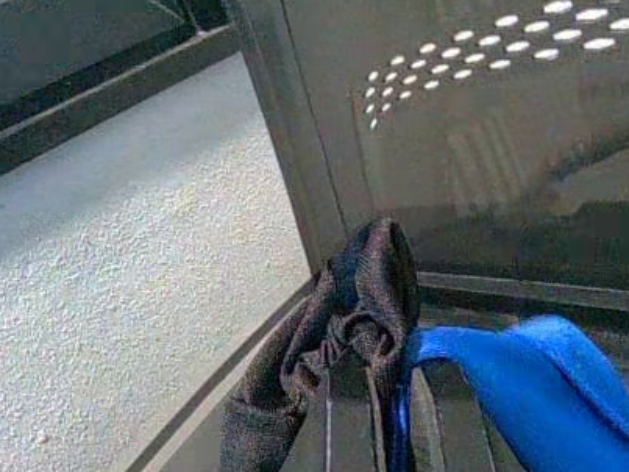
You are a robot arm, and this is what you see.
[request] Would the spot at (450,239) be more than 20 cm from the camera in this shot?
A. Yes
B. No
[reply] A. Yes
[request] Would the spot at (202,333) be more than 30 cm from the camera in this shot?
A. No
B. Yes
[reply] B. Yes
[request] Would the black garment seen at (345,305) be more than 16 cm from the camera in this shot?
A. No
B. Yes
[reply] A. No
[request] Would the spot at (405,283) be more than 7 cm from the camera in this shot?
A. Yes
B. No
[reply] A. Yes
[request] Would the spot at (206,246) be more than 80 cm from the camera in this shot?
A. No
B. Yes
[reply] A. No
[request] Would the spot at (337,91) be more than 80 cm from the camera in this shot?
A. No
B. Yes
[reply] A. No
